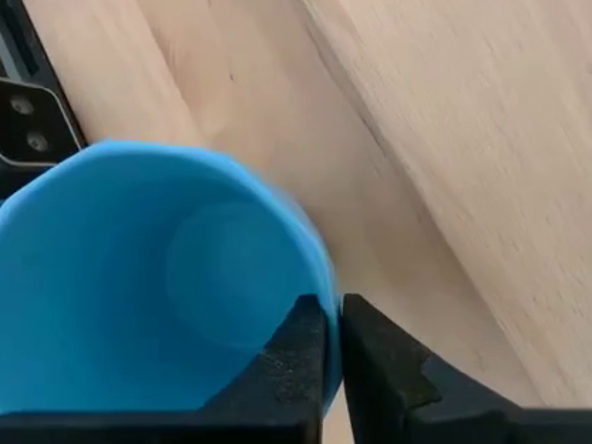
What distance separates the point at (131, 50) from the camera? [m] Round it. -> 0.21
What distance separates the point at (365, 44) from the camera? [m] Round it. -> 0.14
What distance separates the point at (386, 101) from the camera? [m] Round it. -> 0.14
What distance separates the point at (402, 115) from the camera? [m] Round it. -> 0.14
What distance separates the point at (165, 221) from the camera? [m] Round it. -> 0.15
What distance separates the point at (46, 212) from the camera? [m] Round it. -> 0.11
